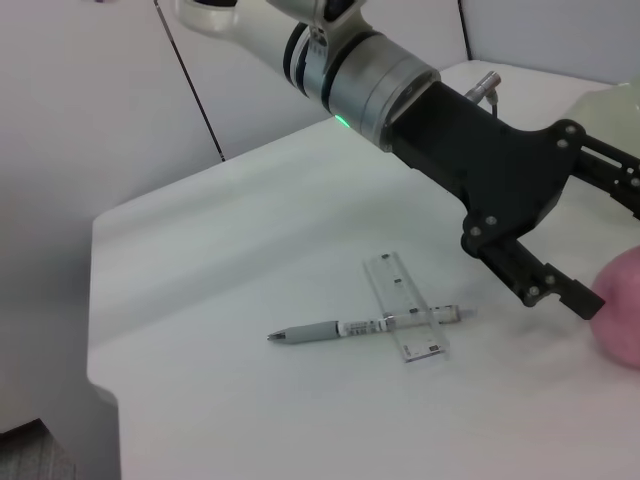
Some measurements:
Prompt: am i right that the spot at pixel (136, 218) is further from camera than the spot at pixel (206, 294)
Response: yep

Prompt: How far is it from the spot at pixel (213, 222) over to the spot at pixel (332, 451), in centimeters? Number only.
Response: 38.7

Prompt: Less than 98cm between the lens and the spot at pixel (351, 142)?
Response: yep

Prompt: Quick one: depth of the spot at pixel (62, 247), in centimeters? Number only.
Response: 80.8

